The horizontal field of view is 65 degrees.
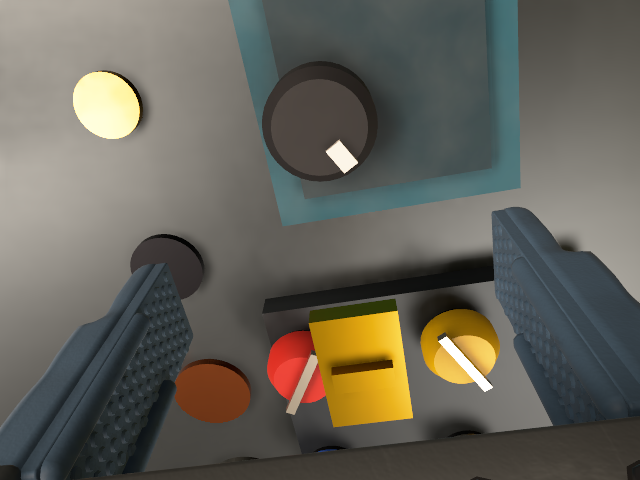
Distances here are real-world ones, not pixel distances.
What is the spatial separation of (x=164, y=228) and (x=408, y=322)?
0.235 meters

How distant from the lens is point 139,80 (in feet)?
1.300

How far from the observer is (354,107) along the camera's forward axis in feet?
0.907

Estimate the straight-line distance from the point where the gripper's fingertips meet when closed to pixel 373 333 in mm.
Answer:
177

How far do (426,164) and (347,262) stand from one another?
16.4cm

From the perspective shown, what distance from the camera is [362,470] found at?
6.1 centimetres

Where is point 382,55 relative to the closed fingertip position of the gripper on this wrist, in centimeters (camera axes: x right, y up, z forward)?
(3.2, 11.7, 13.8)

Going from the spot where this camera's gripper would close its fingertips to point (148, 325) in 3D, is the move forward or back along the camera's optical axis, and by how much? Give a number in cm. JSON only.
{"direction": "back", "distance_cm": 2.6}

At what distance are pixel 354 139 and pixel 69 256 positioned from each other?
31.9 cm

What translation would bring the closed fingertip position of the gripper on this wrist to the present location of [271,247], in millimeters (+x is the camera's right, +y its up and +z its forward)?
(-47, 5, 305)

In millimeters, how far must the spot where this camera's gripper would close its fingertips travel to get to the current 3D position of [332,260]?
309

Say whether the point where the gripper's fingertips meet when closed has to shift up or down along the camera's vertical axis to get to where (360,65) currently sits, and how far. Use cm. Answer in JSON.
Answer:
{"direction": "up", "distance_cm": 11.2}

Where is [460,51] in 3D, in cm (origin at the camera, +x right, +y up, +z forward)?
(8.0, 10.7, 28.9)

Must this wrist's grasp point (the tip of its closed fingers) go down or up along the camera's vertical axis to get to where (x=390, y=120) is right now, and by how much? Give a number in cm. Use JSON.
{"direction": "up", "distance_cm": 8.4}

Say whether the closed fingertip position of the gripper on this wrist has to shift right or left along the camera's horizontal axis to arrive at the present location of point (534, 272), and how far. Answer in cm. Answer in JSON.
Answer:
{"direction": "right", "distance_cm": 4.3}

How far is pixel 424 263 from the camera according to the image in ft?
1.511

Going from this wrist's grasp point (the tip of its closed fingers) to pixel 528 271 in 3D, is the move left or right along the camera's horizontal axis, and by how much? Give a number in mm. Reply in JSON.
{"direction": "right", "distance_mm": 42}

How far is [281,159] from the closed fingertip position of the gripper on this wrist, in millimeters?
153

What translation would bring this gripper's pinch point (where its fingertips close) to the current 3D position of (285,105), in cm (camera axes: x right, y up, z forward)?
(-2.3, 8.5, 12.4)

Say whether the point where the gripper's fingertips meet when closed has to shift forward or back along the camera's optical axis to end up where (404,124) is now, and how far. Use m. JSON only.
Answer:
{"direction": "forward", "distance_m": 0.155}
